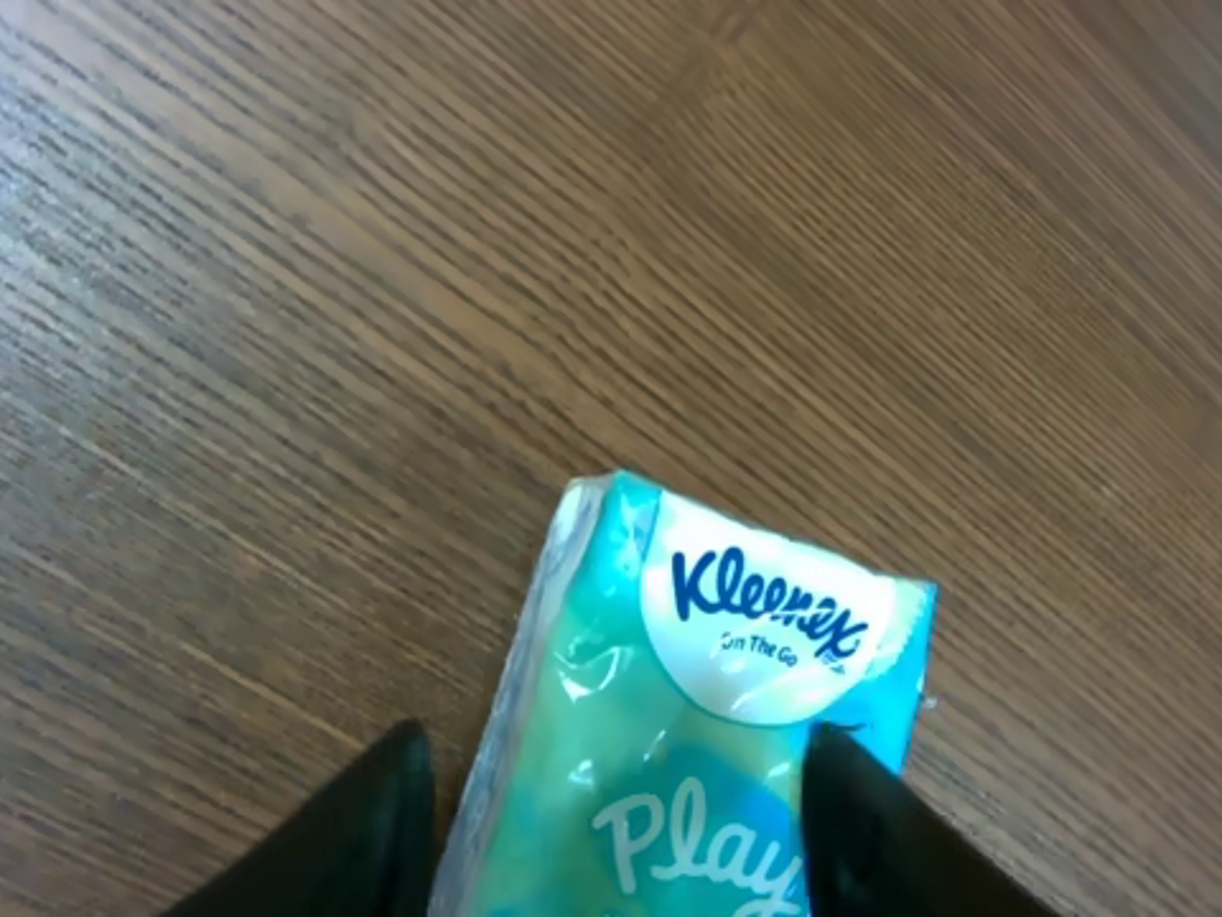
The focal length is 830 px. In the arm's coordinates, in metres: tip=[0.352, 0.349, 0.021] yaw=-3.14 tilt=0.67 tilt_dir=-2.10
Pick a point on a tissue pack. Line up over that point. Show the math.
Tissue pack: pixel (734, 632)
Where the gripper would land: (616, 760)
Error right in the image ≈ 0.013 m
Error up in the image ≈ 0.015 m
Image right, in the arm's axes = (cos(yaw), sin(yaw)) = (cos(-3.14), sin(-3.14)) = (-1.000, -0.002)
Image up, in the arm's axes = (-sin(yaw), cos(yaw)) = (0.002, -1.000)
Move = error right × image right + error up × image up = 0.013 × (-1.000, -0.002) + 0.015 × (0.002, -1.000) = (-0.013, -0.015) m
Target = tip + move = (0.352, 0.349) + (-0.013, -0.015) = (0.339, 0.334) m
Length of the move = √((-0.013)² + (-0.015)²) = 0.01985 m
Already lined up (within 0.02 m)? 0.01985 < 0.02, so yes
